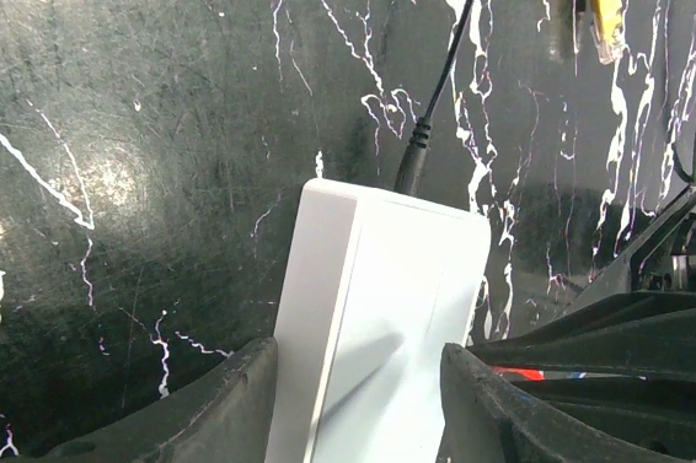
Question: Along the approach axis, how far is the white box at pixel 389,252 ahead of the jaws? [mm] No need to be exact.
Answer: About 17 mm.

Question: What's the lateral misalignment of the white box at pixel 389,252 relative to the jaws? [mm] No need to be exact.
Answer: Right by 9 mm.

